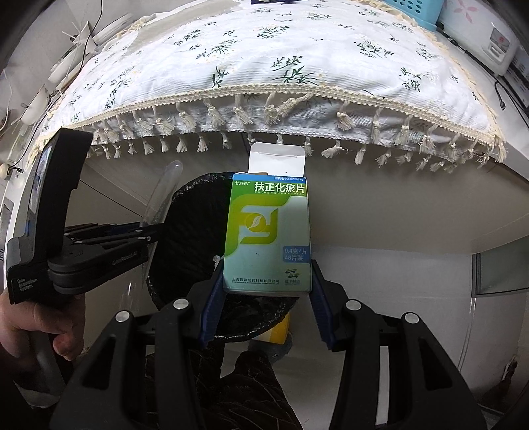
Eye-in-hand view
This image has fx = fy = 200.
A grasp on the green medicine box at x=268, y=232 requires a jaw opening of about 4.7 cm.
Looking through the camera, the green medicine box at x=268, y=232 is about 11.4 cm away.
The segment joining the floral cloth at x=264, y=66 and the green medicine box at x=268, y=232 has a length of 12.7 cm.
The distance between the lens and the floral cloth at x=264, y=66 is 12.9 cm.
